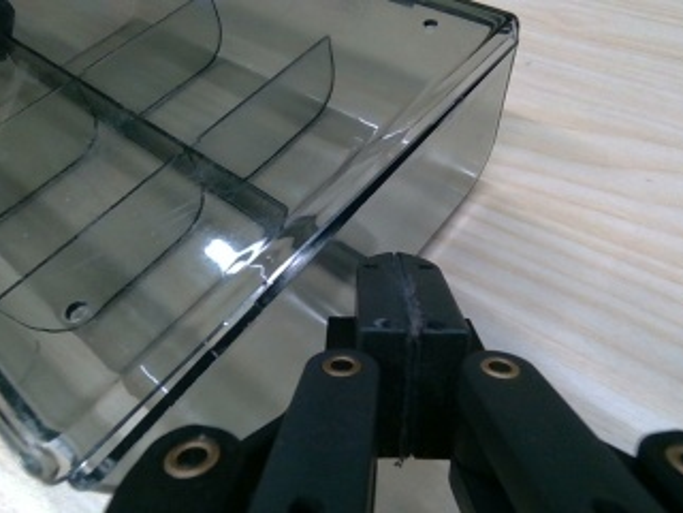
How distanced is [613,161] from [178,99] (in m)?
0.153

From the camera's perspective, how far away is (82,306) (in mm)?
119

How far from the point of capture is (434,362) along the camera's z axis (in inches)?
2.85

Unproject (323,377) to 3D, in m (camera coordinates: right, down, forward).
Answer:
(-0.003, 0.017, 0.065)

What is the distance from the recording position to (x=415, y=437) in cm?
7.5

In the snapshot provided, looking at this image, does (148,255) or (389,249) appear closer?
(389,249)

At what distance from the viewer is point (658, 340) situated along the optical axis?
0.110 meters

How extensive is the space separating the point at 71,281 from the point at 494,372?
114mm

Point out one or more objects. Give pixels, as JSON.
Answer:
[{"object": "smoky clear box", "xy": [216, 257]}]

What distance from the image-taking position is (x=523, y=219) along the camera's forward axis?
134 mm

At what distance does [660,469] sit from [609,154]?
0.118 m

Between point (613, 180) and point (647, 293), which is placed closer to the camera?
point (647, 293)

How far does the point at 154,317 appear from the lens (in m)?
0.113

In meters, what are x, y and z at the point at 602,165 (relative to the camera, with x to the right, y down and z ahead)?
(0.081, -0.028, 0.141)

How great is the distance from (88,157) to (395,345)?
144mm

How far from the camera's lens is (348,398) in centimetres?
6.1

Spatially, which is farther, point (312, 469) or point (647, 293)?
point (647, 293)

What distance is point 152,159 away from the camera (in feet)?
0.529
